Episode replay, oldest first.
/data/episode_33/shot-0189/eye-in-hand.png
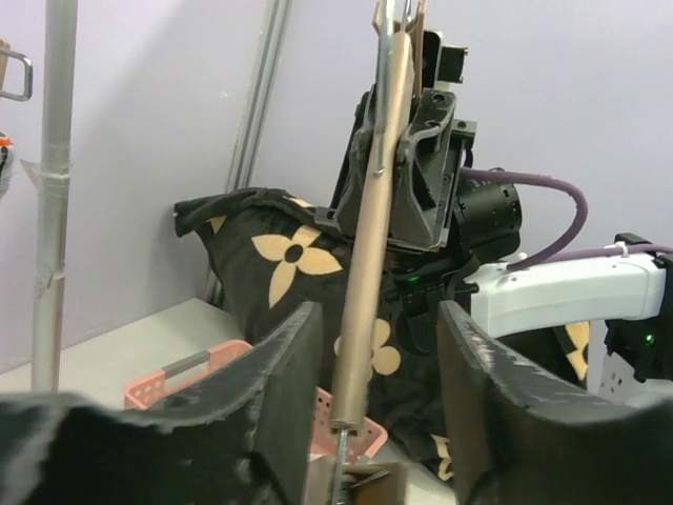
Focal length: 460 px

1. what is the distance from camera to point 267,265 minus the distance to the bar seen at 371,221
Approximately 0.593 meters.
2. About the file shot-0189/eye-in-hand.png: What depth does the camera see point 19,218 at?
Approximately 0.629 meters.
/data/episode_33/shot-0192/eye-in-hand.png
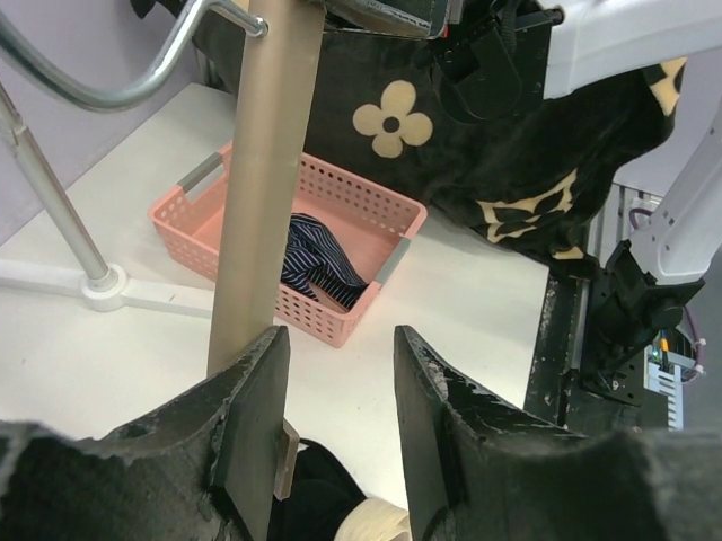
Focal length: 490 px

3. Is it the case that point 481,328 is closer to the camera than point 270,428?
No.
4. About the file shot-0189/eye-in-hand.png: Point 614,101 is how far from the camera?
Approximately 0.659 meters.
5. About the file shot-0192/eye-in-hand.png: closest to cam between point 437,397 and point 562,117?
Point 437,397.
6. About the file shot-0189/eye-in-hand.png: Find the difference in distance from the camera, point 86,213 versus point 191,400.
Approximately 0.634 meters.
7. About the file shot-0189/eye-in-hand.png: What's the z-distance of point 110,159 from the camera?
Approximately 0.718 meters.
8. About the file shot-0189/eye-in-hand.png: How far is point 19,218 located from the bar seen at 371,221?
Approximately 0.626 meters.
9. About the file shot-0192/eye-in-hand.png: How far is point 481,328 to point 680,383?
Approximately 0.244 meters.
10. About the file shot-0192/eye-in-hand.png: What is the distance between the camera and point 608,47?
Approximately 0.287 meters.
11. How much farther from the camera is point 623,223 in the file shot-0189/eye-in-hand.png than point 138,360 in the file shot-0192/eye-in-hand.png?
0.136 meters.
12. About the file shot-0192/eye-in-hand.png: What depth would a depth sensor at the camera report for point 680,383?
Approximately 0.597 meters.
